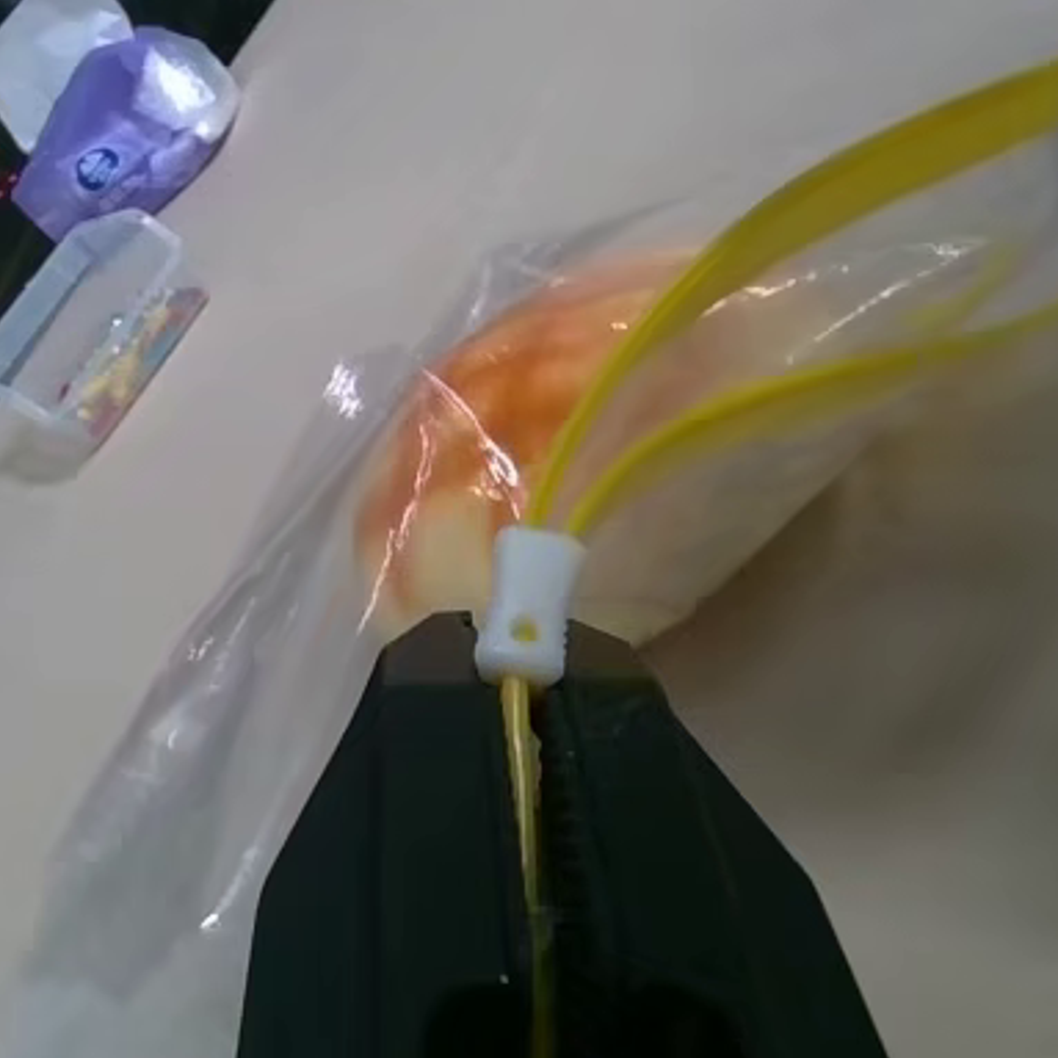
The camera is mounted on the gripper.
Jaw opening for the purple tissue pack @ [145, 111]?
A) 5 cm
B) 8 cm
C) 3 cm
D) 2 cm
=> B
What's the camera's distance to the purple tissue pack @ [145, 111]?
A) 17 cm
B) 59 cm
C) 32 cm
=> B
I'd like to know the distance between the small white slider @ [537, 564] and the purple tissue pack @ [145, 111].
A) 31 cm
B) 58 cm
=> B
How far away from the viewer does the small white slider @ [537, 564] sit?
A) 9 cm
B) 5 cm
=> A
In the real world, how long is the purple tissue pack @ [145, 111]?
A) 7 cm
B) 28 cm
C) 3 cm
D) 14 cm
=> D
